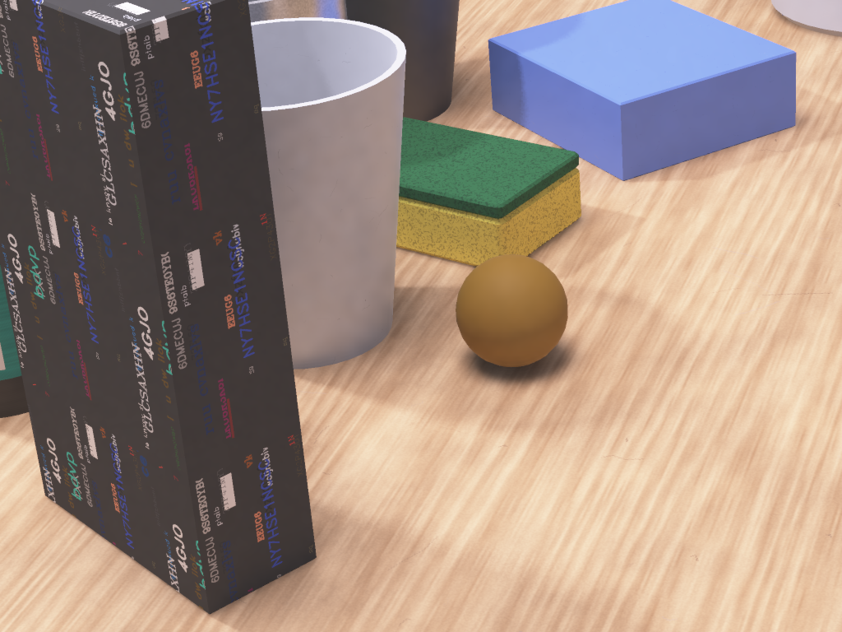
Q1. Give the depth of the box at x=643, y=85 relative to the camera. Roughly is fine.
A1. Approx. 854 mm

Q2. Give the depth of the sponge at x=481, y=193 relative to the camera. Roughly is fine.
A2. Approx. 783 mm

Q3. Give the depth of the ball at x=511, y=310 relative to the camera. Roughly is fine.
A3. Approx. 696 mm

Q4. Give the depth of pixel x=652, y=150 relative to the camera. Roughly is fine.
A4. Approx. 856 mm

Q5. Give the depth of pixel x=127, y=149 relative to the camera. Roughly is fine.
A5. Approx. 535 mm

